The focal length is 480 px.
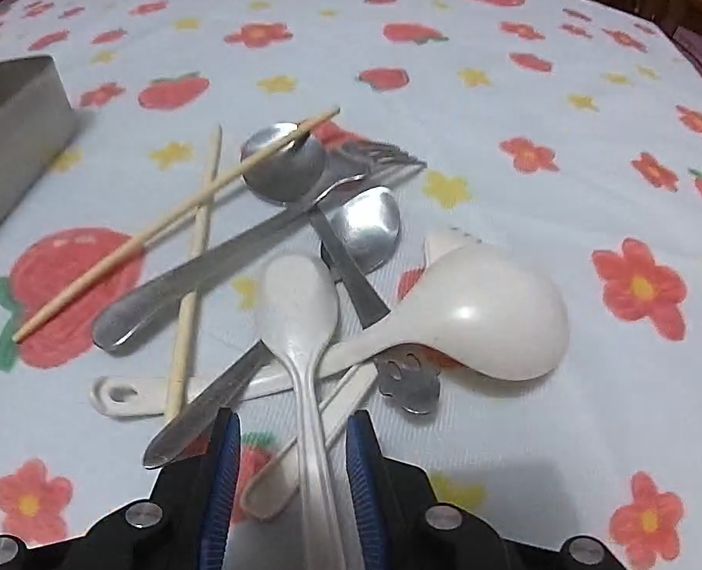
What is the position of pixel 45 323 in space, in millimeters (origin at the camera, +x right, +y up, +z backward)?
(-129, -15, -173)

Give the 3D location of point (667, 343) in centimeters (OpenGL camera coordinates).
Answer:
(14.1, -2.3, -17.7)

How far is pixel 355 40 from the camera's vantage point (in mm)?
343

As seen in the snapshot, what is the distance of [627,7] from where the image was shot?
2.208ft

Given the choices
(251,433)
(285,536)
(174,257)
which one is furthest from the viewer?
(174,257)

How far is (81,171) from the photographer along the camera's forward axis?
237mm

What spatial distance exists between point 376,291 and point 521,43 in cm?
31.4

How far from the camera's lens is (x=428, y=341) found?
147mm

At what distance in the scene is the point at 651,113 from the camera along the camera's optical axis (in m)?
0.308

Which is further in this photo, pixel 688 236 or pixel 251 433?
pixel 688 236

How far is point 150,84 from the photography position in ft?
0.985

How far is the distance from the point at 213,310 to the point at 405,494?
11.8 centimetres

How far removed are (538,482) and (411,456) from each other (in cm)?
4.5

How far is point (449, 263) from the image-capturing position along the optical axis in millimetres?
159

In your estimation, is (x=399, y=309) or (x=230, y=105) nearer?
(x=399, y=309)

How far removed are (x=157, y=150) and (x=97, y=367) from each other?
0.138 meters

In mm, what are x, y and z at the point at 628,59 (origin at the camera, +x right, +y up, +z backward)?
(282, 224, -378)

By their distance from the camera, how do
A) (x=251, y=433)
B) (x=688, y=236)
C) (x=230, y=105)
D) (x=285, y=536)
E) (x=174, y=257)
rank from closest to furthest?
(x=285, y=536) → (x=251, y=433) → (x=174, y=257) → (x=688, y=236) → (x=230, y=105)

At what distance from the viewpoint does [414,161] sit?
0.233m

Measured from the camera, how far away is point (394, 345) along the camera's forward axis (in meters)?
0.151

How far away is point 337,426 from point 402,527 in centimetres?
7.5

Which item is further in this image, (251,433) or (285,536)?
(251,433)

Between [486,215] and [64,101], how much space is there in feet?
0.831
